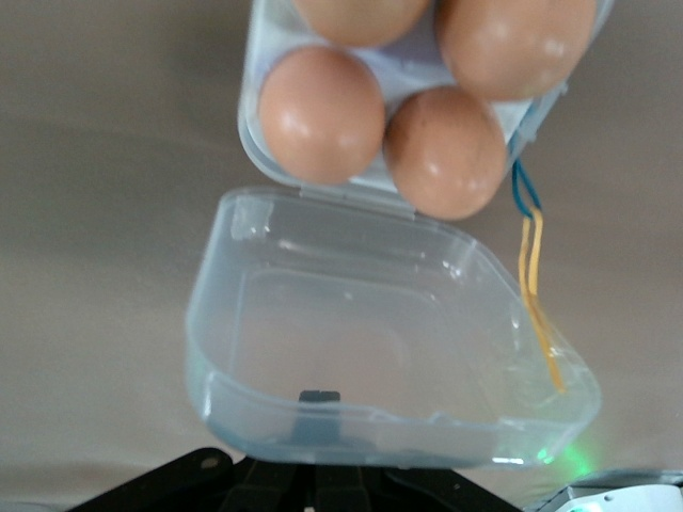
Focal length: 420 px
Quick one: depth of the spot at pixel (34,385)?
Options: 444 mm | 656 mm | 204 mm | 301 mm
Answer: 301 mm
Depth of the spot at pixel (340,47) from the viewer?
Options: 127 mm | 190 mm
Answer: 127 mm
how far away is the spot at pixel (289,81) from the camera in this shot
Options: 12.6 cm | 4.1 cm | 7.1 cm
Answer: 12.6 cm
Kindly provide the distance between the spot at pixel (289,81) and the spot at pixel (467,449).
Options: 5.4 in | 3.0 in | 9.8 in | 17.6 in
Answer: 5.4 in
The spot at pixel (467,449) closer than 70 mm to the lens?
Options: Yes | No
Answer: No
